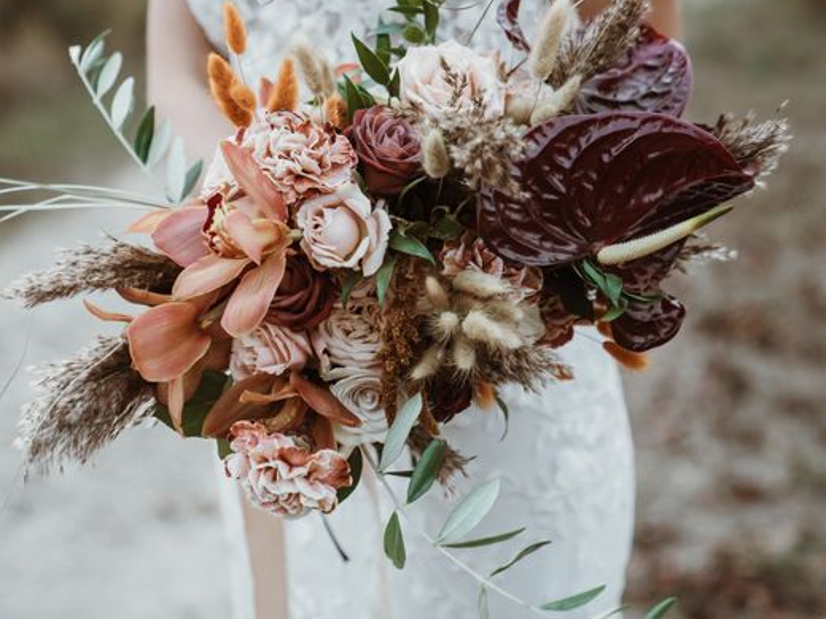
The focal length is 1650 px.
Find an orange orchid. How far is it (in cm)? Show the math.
Position in the image: (210, 269)
Endpoints: (153, 381), (264, 174)
Size in pixels = sqrt((264 - 153)^2 + (381 - 174)^2) = 235 px
True size ≈ 11.7 cm
Depth = focal length * true size / size in pixels = 1650 * 11.7 / 235 = 82.1 cm
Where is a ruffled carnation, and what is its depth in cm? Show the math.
Position in the image: (284, 471)
Endpoints: (231, 447), (336, 494)
Size in pixels = sqrt((336 - 231)^2 + (494 - 447)^2) = 115 px
True size ≈ 5.8 cm
Depth = focal length * true size / size in pixels = 1650 * 5.8 / 115 = 83.2 cm
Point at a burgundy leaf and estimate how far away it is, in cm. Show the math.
Position in the image: (605, 183)
Endpoints: (478, 221), (726, 151)
Size in pixels = sqrt((726 - 478)^2 + (221 - 151)^2) = 258 px
True size ≈ 12.7 cm
Depth = focal length * true size / size in pixels = 1650 * 12.7 / 258 = 81.2 cm
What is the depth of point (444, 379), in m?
0.852
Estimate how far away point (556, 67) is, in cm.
84.4
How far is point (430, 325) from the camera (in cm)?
83.1
